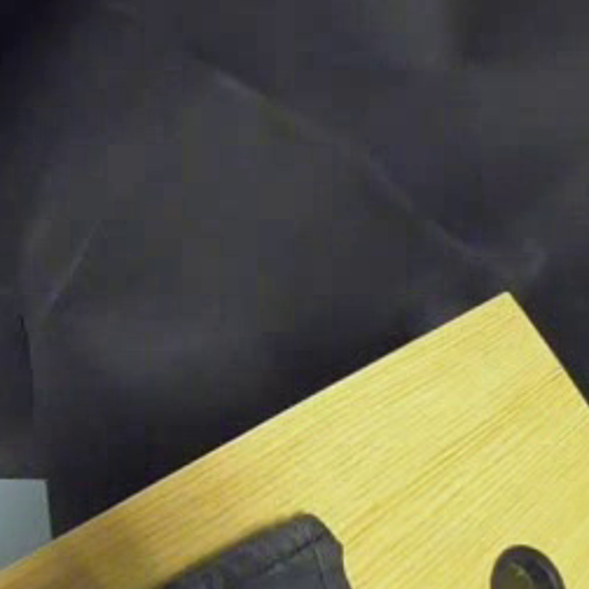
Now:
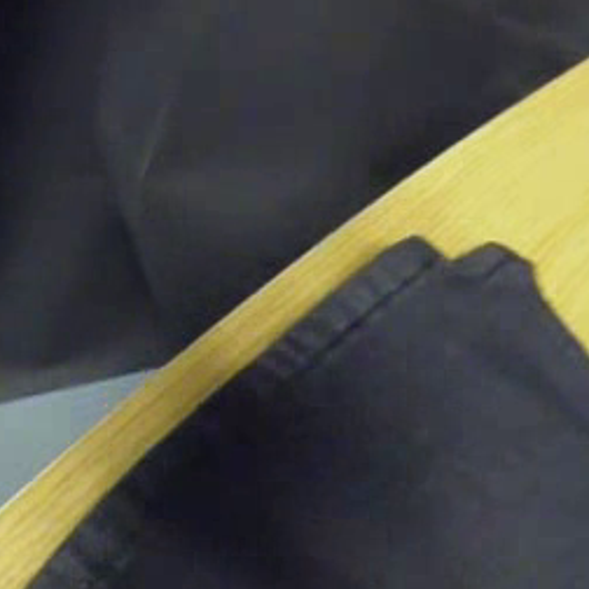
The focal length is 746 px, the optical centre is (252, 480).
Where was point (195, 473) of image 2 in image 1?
moved
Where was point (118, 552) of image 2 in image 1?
moved
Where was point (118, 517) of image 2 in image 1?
moved
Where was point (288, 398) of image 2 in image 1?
moved
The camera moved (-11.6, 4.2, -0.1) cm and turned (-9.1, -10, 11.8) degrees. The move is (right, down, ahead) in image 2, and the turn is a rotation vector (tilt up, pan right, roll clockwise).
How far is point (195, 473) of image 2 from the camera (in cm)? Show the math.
In image 1: it moved, so can't triangulate
Depth ≈ 23.0 cm
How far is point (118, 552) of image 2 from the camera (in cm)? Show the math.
In image 1: it moved, so can't triangulate
Depth ≈ 22.1 cm
